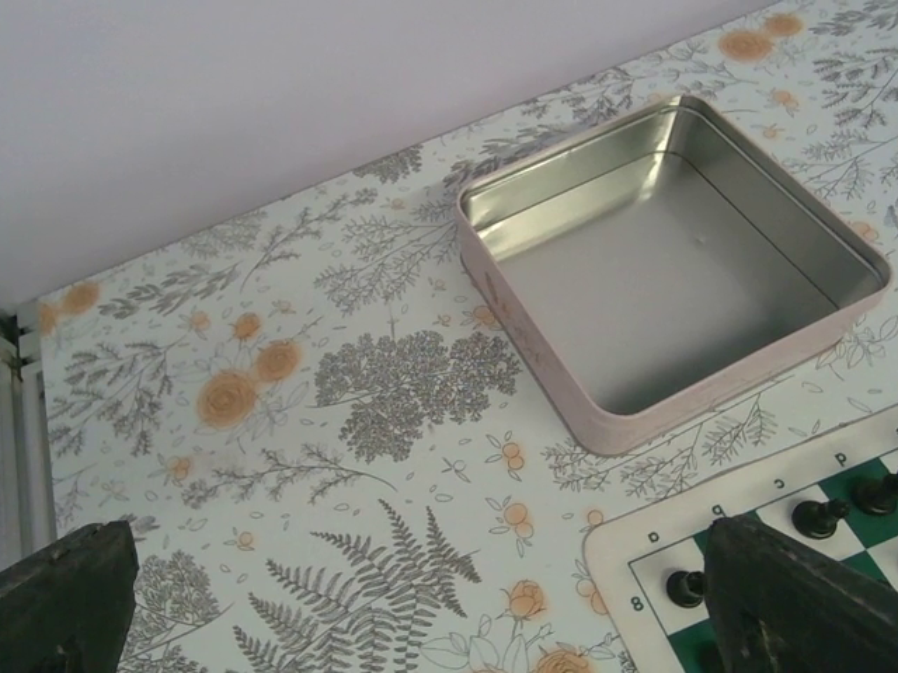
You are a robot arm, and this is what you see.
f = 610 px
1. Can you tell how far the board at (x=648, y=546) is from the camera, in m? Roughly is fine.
~0.32 meters.
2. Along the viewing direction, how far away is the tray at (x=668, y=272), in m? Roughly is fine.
~0.40 meters.
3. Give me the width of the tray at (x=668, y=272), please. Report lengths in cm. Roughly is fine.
~19 centimeters.
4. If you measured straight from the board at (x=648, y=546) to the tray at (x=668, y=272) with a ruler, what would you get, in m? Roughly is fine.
~0.18 meters.
